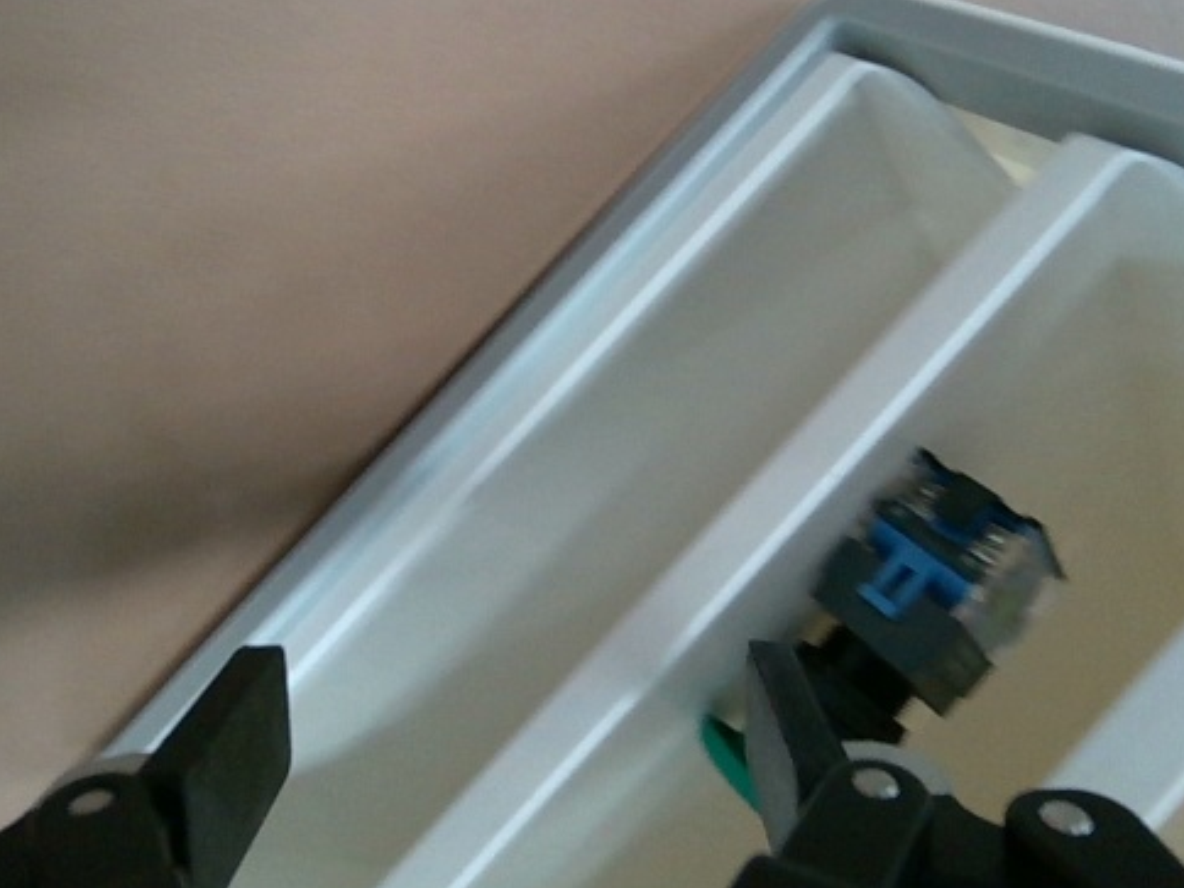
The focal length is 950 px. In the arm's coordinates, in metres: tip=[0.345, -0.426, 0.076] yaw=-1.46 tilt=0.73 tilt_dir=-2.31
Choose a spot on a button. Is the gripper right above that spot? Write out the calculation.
Button: at (940, 578)
Where the gripper would land: (350, 406)
Error right in the picture ~ 0.075 m
Error up in the picture ~ 0.005 m, ignoring height (the point only appears below the landing spot because of the viewpoint)
Picture right, in the arm's axes = (cos(yaw), sin(yaw)) = (cos(-1.46), sin(-1.46)) = (0.111, -0.994)
Picture up, in the arm's axes = (-sin(yaw), cos(yaw)) = (0.994, 0.111)
Move = error right * picture right + error up * picture up = 0.075 * (0.111, -0.994) + 0.005 * (0.994, 0.111) = (0.013, -0.074) m
New position = tip + move = (0.345, -0.426) + (0.013, -0.074) = (0.358, -0.500) m
Distance to move = sqrt(0.013**2 + (-0.074)**2) = 0.075 m
Lined up (within 0.02 m)? 0.075 >= 0.02, so no
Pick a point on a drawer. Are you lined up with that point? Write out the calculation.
Drawer: at (598, 483)
Where the gripper would land: (350, 406)
Error right in the picture ~ 0.054 m
Error up in the picture ~ -0.031 m
Picture right, in the arm's axes = (cos(yaw), sin(yaw)) = (cos(-1.46), sin(-1.46)) = (0.111, -0.994)
Picture up, in the arm's axes = (-sin(yaw), cos(yaw)) = (0.994, 0.111)
Move = error right * picture right + error up * picture up = 0.054 * (0.111, -0.994) + (-0.031) * (0.994, 0.111) = (-0.025, -0.057) m
New position = tip + move = (0.345, -0.426) + (-0.025, -0.057) = (0.320, -0.483) m
Distance to move = sqrt((-0.025)**2 + (-0.057)**2) = 0.062 m
Lined up (within 0.02 m)? 0.062 >= 0.02, so no
